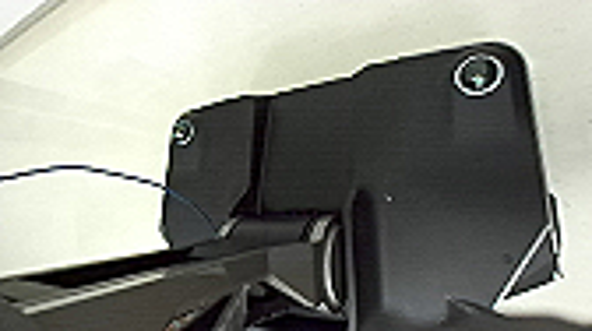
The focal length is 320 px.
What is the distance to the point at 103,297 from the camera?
18.6 cm

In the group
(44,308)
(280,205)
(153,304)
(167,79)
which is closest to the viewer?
(44,308)

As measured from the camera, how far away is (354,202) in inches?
17.45

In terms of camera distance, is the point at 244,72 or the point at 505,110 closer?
the point at 505,110

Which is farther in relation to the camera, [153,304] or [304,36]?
[304,36]

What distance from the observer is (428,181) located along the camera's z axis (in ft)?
1.394

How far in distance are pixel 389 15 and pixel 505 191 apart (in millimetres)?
558

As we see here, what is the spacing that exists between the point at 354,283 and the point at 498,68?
331 millimetres

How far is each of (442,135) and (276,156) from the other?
286mm

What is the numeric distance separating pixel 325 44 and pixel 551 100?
1.678 feet

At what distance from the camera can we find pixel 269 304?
13.91 inches

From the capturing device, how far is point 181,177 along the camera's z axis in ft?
2.163

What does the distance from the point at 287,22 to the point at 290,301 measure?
783mm

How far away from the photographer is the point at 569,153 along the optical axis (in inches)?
22.51

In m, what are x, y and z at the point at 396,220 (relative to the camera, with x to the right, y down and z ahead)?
(0.136, 0.074, 0.430)

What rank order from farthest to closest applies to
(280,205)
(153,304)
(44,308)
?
(280,205) > (153,304) > (44,308)

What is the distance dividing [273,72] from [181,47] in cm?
39.6

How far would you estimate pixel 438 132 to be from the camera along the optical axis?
43.0 cm

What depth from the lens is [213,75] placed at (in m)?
1.011

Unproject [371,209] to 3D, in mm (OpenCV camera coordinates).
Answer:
(106, 61, 443)

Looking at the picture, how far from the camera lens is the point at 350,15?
823 millimetres

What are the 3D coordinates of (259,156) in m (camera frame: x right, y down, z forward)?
(-0.068, -0.016, 0.593)

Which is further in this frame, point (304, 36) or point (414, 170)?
point (304, 36)
